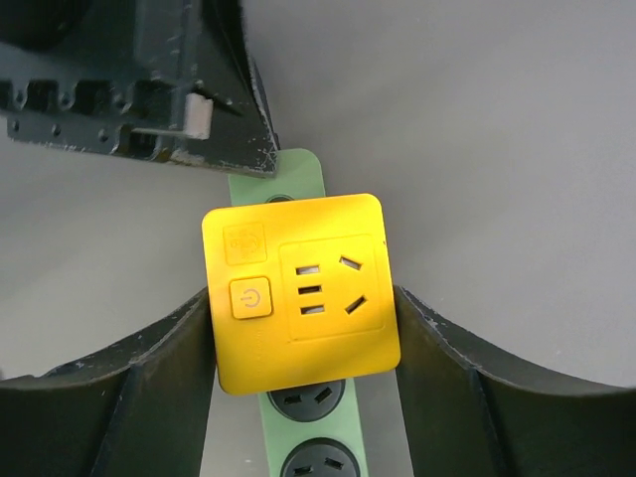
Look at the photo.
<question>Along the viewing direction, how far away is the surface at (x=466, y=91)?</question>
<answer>I'd estimate 22.8 centimeters.</answer>
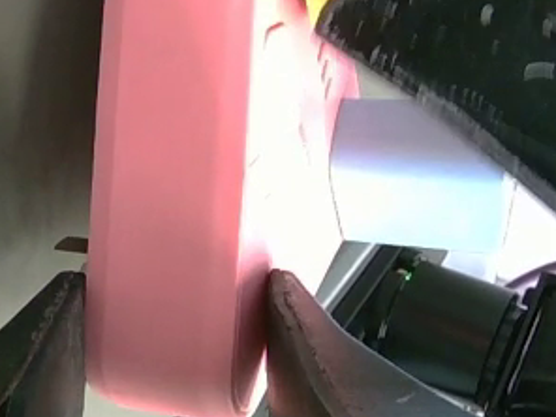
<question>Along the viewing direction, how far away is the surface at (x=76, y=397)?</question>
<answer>I'd estimate 12.1 centimeters.</answer>
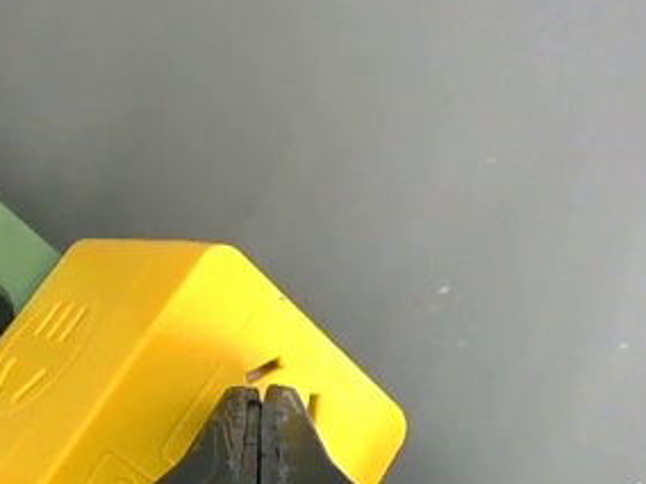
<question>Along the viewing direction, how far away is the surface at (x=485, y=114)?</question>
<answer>I'd estimate 29.0 centimeters.</answer>
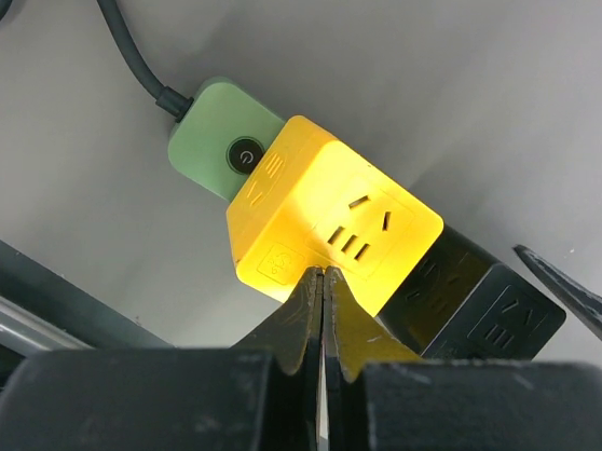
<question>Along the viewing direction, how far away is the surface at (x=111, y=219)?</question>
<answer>I'd estimate 21.7 centimeters.</answer>
